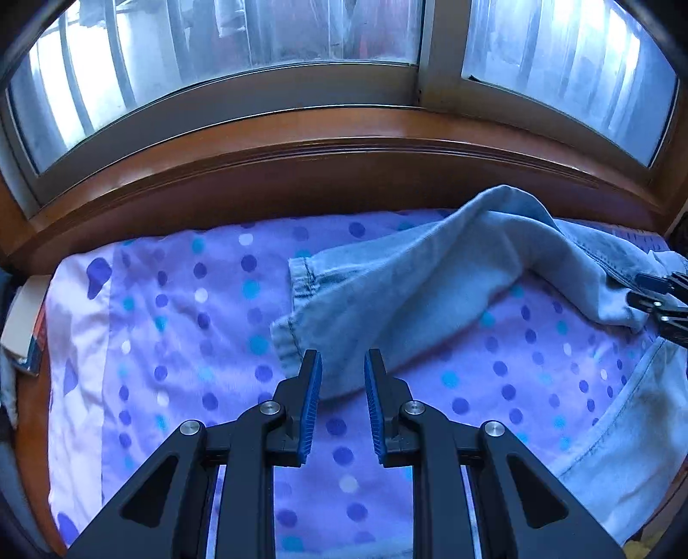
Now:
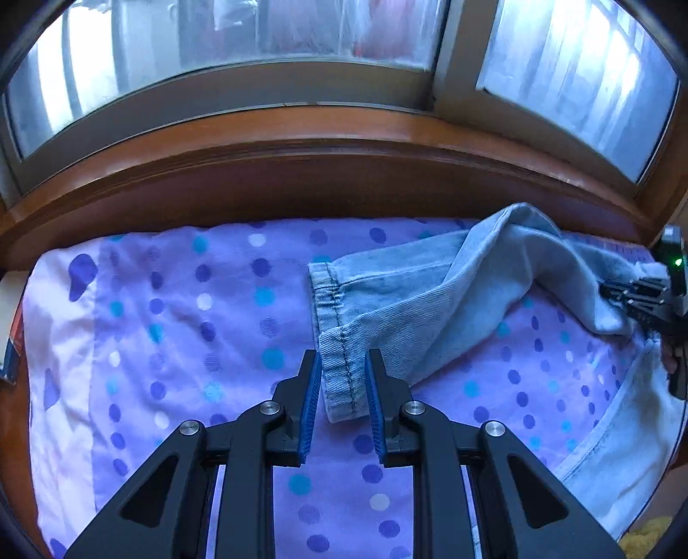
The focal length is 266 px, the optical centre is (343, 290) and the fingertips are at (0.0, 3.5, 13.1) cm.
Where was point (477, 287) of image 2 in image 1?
[452, 275]
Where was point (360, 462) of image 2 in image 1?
[331, 443]
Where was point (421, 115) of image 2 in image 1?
[407, 109]
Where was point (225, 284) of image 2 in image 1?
[219, 279]
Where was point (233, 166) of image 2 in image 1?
[229, 173]
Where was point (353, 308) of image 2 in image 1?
[325, 297]
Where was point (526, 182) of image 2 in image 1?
[522, 169]
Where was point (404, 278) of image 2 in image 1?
[377, 270]
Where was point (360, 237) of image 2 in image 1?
[340, 232]
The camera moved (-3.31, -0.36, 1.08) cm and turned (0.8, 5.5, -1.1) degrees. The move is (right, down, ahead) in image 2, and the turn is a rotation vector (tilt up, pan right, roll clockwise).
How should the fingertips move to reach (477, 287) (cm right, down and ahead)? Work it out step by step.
Same point in image 1: (452, 275)
Lens distortion: too large to triangulate
Depth by eye ≈ 17.6 cm
Right of the camera ≈ 9.8 cm
Down from the camera ≈ -0.2 cm
Offset = (right, down, depth) - fingertips = (9.8, -0.2, 17.6) - (0.0, 3.5, 13.1) = (9.8, -3.7, 4.5) cm
Is that point where the fingertips would close? no
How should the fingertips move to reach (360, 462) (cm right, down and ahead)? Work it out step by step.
Same point in image 1: (331, 443)
Lens distortion: too large to triangulate
Depth by eye ≈ 13.5 cm
Right of the camera ≈ 1.0 cm
Down from the camera ≈ 10.3 cm
Offset = (right, down, depth) - fingertips = (1.0, 10.3, 13.5) - (0.0, 3.5, 13.1) = (1.0, 6.8, 0.4) cm
Is that point where the fingertips would close? no
